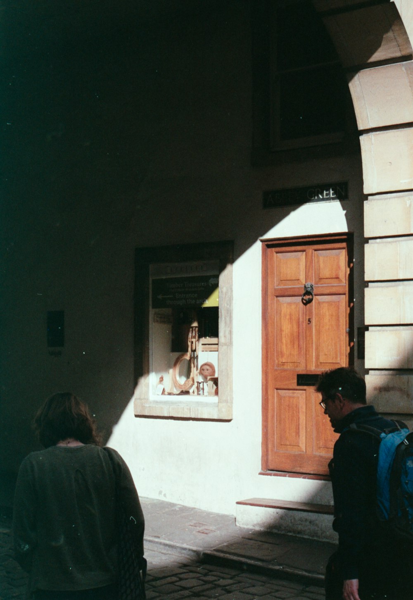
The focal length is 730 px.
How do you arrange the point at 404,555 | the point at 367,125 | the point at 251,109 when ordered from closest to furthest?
the point at 404,555 < the point at 367,125 < the point at 251,109

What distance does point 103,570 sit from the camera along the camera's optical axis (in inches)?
120

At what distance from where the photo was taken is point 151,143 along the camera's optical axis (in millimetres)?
9250

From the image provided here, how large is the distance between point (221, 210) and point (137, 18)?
278 cm

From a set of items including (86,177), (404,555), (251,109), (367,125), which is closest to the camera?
(404,555)

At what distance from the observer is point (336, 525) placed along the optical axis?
3076 mm

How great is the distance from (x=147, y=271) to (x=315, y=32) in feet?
11.3

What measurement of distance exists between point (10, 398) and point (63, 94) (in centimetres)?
444

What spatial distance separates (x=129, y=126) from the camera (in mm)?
9500

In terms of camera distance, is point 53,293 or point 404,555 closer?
point 404,555

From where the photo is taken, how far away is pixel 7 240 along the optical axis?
10867 millimetres

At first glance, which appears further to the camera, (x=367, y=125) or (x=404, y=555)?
(x=367, y=125)

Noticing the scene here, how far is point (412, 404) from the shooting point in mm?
6379

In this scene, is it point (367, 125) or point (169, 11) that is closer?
point (367, 125)

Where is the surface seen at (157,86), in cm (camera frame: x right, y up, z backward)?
(-61, 270, -924)

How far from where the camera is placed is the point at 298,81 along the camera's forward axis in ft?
27.1

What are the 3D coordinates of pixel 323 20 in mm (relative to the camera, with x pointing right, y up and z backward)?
(1002, 2395, -6258)

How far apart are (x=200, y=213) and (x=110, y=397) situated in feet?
8.74

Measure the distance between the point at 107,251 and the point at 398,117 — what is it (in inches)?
175

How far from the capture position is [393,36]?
6.21 metres

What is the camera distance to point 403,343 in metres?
6.46

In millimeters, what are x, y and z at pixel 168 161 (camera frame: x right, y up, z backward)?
(-469, 1714, -9070)

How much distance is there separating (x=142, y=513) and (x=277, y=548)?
4156mm
